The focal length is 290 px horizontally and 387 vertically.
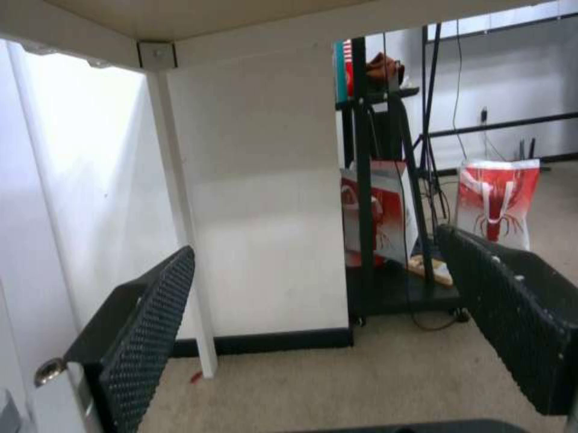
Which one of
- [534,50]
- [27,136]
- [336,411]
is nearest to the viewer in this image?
[336,411]

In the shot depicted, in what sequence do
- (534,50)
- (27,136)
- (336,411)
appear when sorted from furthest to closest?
(534,50) → (27,136) → (336,411)

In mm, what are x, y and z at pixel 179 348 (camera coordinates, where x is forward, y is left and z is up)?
(1016, 383, -326)

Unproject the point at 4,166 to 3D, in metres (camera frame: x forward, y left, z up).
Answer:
(0.775, 0.767, 0.115)

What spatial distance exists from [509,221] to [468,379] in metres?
0.793

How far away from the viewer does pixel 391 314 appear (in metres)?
1.062

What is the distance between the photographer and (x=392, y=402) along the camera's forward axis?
0.751 metres

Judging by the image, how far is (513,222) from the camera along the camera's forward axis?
4.258 feet

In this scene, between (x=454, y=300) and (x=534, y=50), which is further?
(x=534, y=50)

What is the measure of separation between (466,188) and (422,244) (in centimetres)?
55.5

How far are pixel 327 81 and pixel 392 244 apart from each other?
21.32 inches

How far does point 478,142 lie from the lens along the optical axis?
276.8cm

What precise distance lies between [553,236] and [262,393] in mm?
1524

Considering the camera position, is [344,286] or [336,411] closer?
[336,411]

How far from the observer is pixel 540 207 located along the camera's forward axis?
1816mm

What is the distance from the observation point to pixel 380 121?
3.760 ft

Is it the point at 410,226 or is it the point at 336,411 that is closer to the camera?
the point at 336,411

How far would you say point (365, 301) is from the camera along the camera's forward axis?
1.000 metres

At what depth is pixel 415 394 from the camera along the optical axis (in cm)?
75.9

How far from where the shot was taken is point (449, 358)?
2.796ft

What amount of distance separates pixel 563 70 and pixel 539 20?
0.632 m

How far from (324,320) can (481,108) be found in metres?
2.646

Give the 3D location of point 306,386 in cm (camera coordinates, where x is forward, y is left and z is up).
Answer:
(84.1, -4.7, -35.0)
